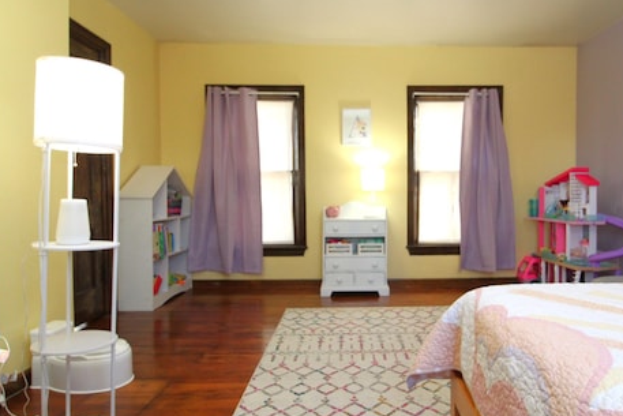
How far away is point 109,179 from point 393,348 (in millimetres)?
2502

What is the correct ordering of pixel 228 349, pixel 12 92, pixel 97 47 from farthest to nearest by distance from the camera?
pixel 97 47, pixel 228 349, pixel 12 92

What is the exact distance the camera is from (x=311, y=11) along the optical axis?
3383 millimetres

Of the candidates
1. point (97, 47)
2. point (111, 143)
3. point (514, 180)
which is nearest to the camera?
point (111, 143)

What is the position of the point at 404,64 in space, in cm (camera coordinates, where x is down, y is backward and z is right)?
(-143, -401, 94)

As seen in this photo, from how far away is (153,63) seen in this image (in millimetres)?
4122

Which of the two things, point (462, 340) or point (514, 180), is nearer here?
point (462, 340)

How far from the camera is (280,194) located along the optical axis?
4.18 meters

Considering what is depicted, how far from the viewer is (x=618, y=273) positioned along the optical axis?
3179mm

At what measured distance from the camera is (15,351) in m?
2.07

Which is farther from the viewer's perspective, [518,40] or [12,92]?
[518,40]

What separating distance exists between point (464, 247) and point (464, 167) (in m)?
0.80

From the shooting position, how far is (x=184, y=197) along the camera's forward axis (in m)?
4.11

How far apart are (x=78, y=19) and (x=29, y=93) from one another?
126 centimetres

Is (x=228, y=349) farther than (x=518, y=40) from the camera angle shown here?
No

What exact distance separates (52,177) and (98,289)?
1.30 metres

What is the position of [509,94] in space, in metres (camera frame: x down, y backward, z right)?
(-1.15, -3.94, 2.02)

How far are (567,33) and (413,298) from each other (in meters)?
2.84

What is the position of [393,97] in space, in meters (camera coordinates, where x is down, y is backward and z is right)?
(-1.11, -4.03, 0.84)

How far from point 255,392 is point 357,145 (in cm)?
269

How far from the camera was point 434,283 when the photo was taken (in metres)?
3.98

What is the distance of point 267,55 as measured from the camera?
412 cm

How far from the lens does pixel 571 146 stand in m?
3.90
